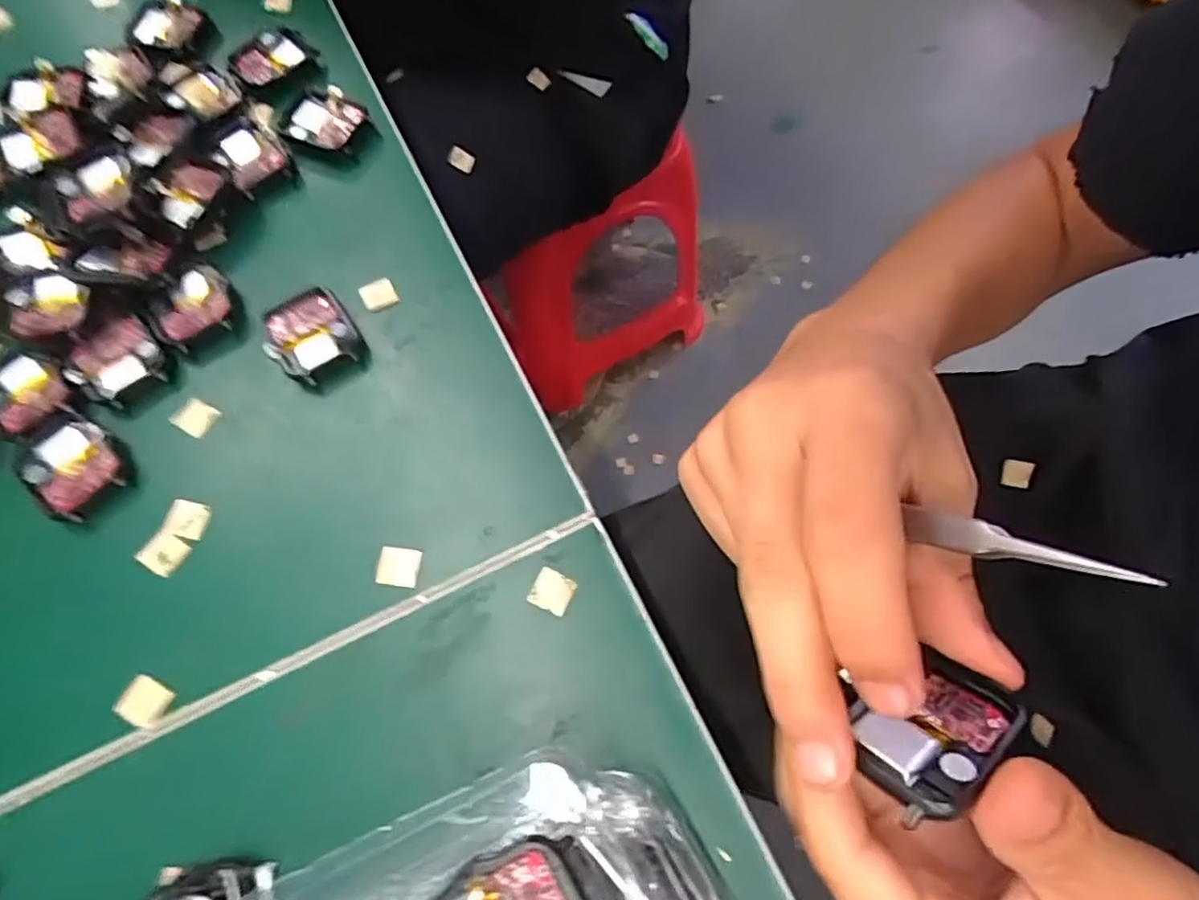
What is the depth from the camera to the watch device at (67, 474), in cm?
28.4
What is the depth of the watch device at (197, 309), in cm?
31.3
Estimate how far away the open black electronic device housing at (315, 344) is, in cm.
30.5
